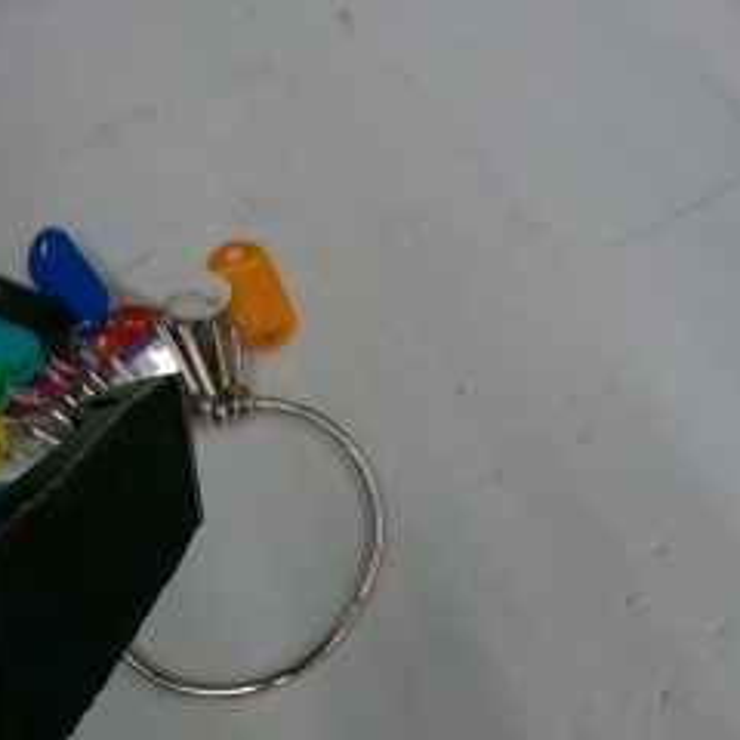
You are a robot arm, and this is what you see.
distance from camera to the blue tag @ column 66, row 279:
221 millimeters
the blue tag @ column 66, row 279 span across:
16 millimeters
